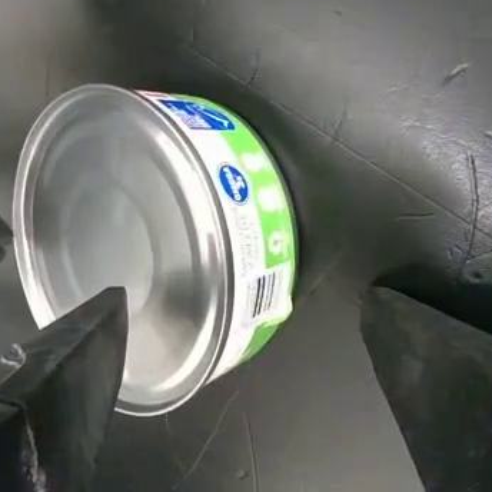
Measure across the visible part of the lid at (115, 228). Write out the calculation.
True span ≈ 8.3 cm
Opposite edges: (72, 90), (171, 406)
Span in the image = √((171 − 72)² + (406 − 90)²) = 331 px
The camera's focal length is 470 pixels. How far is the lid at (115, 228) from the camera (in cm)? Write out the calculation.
Depth = focal length × true span / span in the image = 470 × 8.3 / 331 = 11.8 cm
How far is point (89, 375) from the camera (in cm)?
7.8
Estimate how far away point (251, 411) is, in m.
0.14
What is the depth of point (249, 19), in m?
0.12
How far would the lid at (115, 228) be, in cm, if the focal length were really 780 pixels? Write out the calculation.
Depth = focal length × true span / span in the image = 780 × 8.3 / 331 = 19.6 cm
